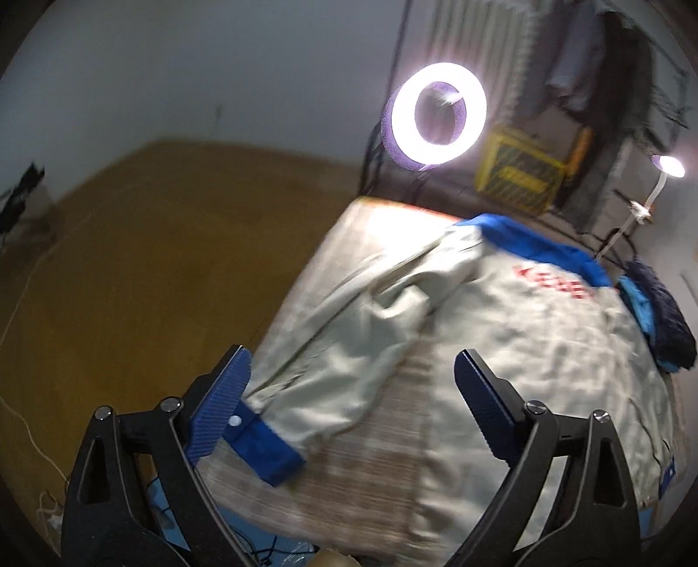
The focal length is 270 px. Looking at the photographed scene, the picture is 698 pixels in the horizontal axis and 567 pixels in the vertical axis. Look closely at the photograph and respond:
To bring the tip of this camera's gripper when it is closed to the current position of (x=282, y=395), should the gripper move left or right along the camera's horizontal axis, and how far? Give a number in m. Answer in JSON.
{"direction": "left", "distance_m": 0.077}

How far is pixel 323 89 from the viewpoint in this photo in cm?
116.7

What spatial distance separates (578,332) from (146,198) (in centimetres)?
164.6

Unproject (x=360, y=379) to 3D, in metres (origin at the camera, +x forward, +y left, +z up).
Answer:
(0.282, -0.011, -0.113)

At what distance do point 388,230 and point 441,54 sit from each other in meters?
0.83

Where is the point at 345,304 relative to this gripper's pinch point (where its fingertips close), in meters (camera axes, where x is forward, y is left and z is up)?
(0.226, 0.007, 0.000)

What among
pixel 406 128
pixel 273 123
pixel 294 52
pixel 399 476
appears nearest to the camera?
pixel 399 476

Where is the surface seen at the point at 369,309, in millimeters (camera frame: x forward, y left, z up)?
(350, -25, -41)

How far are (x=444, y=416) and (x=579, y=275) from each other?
562 mm

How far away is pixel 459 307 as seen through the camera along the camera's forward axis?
393mm

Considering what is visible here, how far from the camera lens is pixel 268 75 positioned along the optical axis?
1.17 meters

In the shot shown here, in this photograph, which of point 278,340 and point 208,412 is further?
point 278,340

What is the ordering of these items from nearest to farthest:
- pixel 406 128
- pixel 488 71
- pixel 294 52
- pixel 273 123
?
pixel 406 128 < pixel 488 71 < pixel 294 52 < pixel 273 123

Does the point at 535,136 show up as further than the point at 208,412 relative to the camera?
Yes

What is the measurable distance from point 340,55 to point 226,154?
0.88 metres

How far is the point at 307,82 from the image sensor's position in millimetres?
1158

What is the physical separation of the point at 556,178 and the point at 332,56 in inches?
47.16

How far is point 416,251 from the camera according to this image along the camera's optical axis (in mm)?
451

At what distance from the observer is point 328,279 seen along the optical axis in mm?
408

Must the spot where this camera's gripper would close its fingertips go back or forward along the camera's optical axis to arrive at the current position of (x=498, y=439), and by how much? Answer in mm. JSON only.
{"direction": "back", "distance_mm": 60}

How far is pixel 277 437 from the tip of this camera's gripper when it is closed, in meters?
0.18

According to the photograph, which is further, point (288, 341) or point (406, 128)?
point (406, 128)

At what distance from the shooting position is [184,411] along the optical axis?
0.215 ft

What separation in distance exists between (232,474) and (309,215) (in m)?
0.90

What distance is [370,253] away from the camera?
1.503 ft

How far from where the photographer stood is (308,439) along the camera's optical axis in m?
0.23

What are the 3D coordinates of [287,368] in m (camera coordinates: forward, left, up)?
(0.303, 0.075, -0.108)
